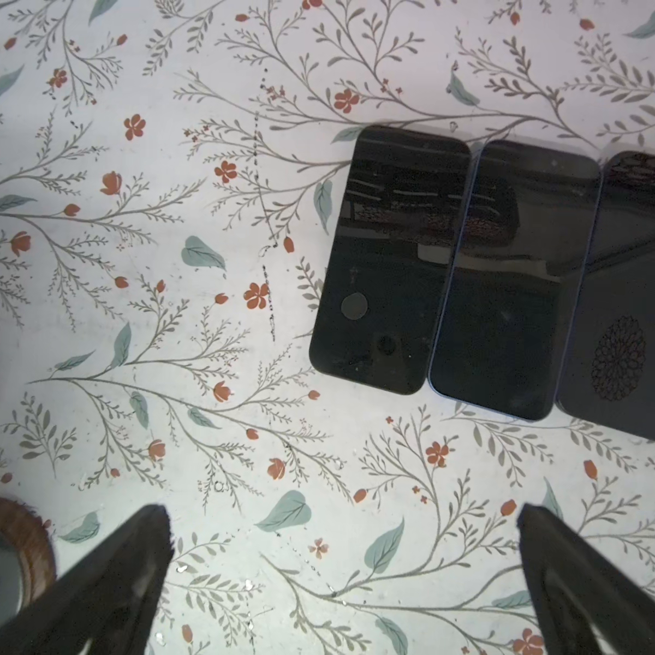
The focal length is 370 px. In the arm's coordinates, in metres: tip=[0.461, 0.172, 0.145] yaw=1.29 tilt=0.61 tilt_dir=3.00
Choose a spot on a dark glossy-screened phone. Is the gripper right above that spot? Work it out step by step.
Dark glossy-screened phone: pixel (536, 187)
Going straight down, the gripper lands at: (367, 443)
Error right in the image ≈ 0.101 m
Error up in the image ≈ 0.143 m
Image right, in the arm's axes = (cos(yaw), sin(yaw)) = (cos(1.29), sin(1.29)) = (0.277, 0.961)
Image up, in the arm's axes = (-sin(yaw), cos(yaw)) = (-0.961, 0.277)
Move = error right × image right + error up × image up = 0.101 × (0.277, 0.961) + 0.143 × (-0.961, 0.277) = (-0.109, 0.137) m
Target = tip + move = (0.461, 0.172) + (-0.109, 0.137) = (0.352, 0.309) m
Length of the move = √((-0.109)² + 0.137²) = 0.175 m
Lined up (within 0.02 m)? 0.175 ≥ 0.02, so no
